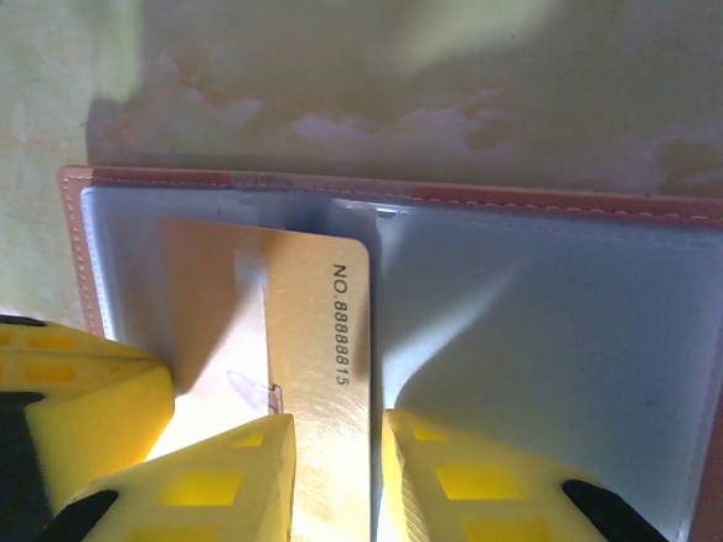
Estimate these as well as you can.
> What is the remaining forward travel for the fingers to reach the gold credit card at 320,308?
1.5 centimetres
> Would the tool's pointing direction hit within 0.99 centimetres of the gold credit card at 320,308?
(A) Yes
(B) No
B
